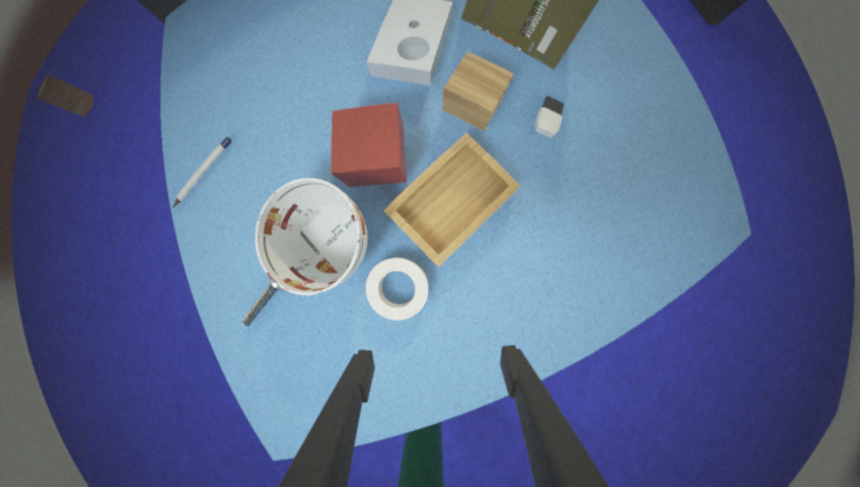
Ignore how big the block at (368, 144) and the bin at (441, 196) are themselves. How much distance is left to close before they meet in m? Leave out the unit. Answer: 0.008
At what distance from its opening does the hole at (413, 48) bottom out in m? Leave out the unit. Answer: 0.016
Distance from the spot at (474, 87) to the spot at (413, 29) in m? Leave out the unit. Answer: 0.099
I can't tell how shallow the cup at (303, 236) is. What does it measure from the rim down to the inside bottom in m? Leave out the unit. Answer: 0.061
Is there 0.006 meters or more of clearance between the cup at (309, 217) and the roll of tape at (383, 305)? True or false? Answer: True.
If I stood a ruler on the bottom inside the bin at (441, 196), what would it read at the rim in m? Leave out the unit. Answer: 0.016
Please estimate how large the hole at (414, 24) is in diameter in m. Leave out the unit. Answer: 0.011
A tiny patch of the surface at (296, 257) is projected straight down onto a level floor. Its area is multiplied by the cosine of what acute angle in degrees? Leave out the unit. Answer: 73
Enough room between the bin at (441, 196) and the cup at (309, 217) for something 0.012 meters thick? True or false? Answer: True.
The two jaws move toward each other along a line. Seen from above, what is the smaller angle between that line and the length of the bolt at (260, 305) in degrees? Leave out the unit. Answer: 44
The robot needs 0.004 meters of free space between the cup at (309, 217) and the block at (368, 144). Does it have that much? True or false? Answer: True.
